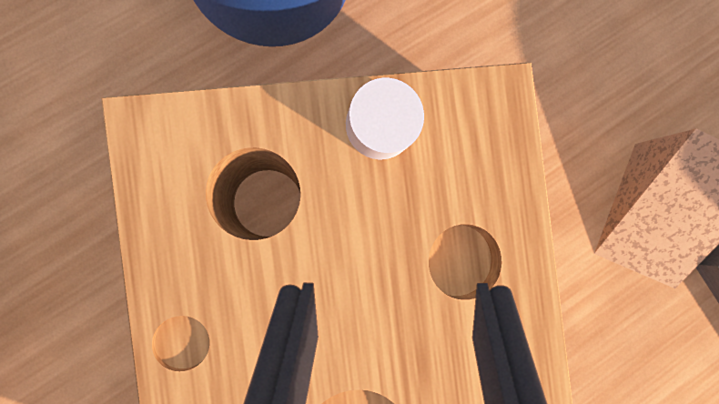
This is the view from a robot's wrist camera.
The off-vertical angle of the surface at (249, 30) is 2°.
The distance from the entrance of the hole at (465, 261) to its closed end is 1 cm.
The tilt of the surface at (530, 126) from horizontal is 0°.
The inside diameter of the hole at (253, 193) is 3 cm.
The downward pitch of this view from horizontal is 84°.
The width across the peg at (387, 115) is 2 cm.
